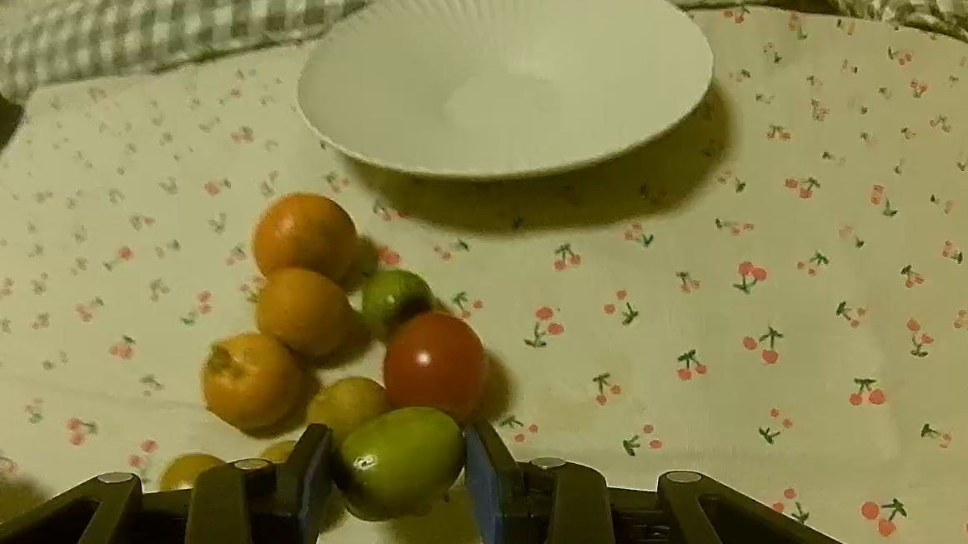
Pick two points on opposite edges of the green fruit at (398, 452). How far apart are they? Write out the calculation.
Physical size ≈ 2.4 cm
Opposite edges: (390, 410), (410, 515)
Apparent size = √((410 - 390)² + (515 - 410)²) = 107 px
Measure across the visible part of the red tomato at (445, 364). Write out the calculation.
Physical size ≈ 3.3 cm
Opposite edges: (386, 350), (489, 376)
Apparent size = √((489 - 386)² + (376 - 350)²) = 106 px
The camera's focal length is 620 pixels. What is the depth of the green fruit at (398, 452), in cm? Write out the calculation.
Distance = focal length × physical size / apparent size = 620 × 2.4 / 107 = 13.9 cm
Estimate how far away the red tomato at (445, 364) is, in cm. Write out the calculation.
Distance = focal length × physical size / apparent size = 620 × 3.3 / 106 = 19.3 cm
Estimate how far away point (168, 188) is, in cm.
34.1
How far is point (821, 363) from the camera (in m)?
0.180
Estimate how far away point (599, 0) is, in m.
0.324
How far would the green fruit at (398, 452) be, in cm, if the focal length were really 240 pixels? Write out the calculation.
Distance = focal length × physical size / apparent size = 240 × 2.4 / 107 = 5.4 cm
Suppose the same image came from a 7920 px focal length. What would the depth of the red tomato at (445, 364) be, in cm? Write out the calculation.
Distance = focal length × physical size / apparent size = 7920 × 3.3 / 106 = 246.6 cm
